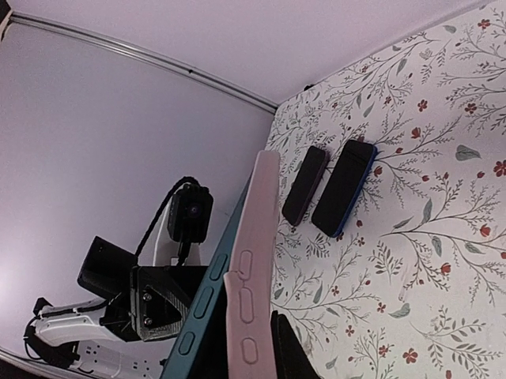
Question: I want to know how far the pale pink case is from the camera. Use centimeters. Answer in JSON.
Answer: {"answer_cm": 5.9}

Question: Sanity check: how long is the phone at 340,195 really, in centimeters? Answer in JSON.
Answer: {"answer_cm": 14.3}

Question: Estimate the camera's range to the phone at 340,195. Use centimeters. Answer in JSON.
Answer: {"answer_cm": 38.3}

